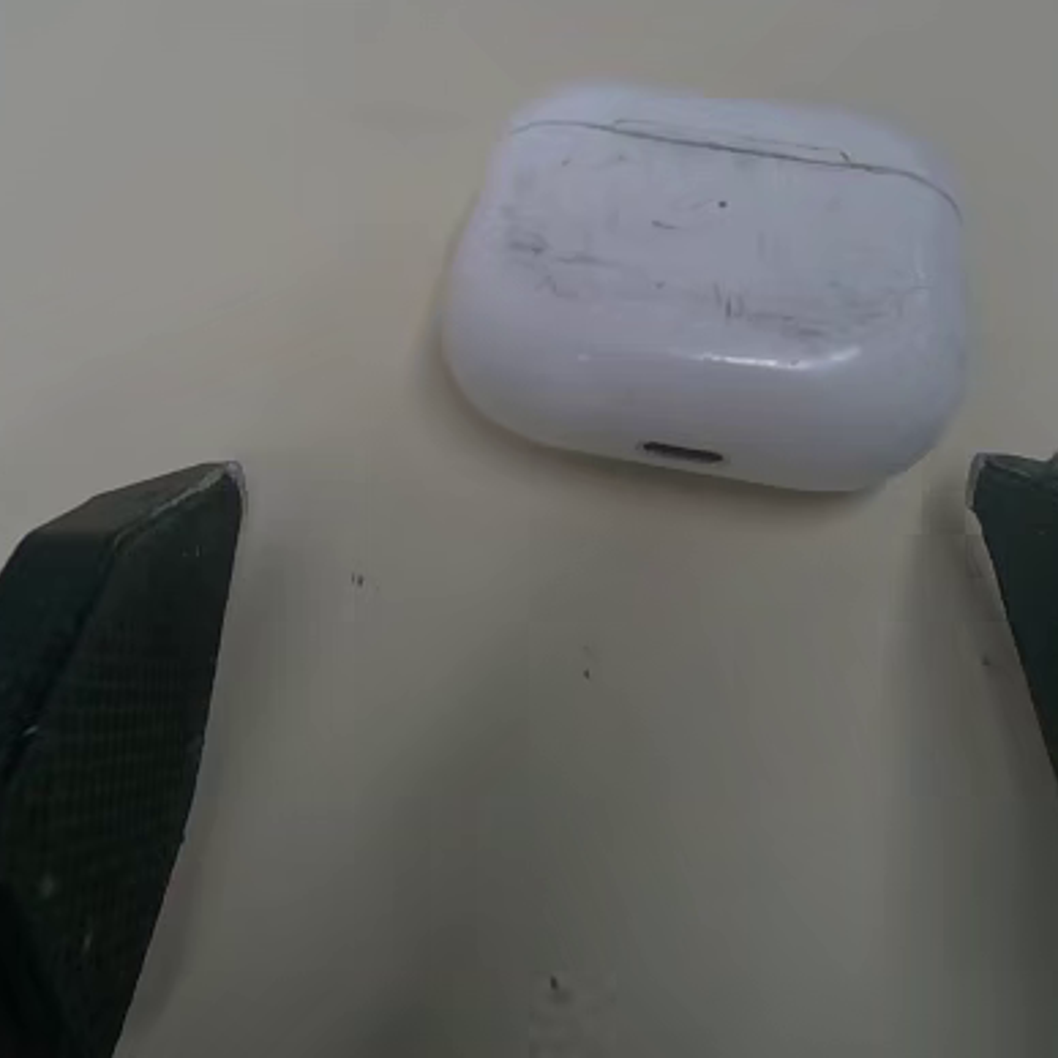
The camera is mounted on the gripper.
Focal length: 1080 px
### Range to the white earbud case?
10.1 cm

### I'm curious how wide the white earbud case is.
4.9 cm

